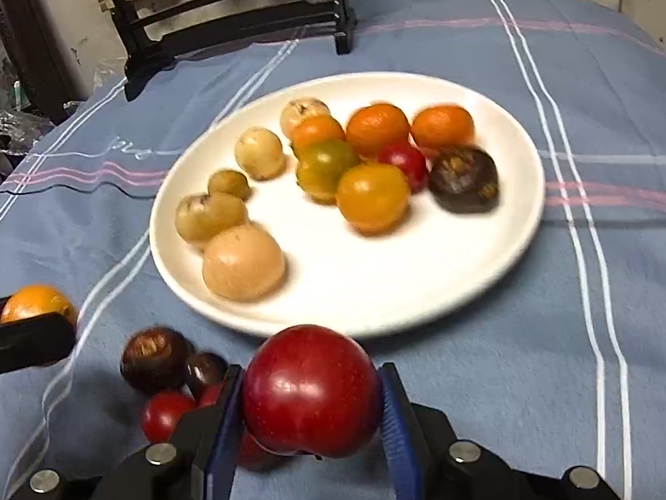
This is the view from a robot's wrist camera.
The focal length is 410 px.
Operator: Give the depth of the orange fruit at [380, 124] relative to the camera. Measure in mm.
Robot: Approximately 255mm.
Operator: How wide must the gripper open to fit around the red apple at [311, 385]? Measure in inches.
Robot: I'd estimate 1.4in.
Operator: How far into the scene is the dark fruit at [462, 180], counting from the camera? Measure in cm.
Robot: Depth: 22.3cm.
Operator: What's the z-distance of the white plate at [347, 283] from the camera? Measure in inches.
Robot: Roughly 8.8in.
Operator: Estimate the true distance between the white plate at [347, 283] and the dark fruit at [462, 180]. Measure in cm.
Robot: Roughly 9.0cm.
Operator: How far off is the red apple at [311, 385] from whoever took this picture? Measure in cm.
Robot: Somewhere near 9.8cm.
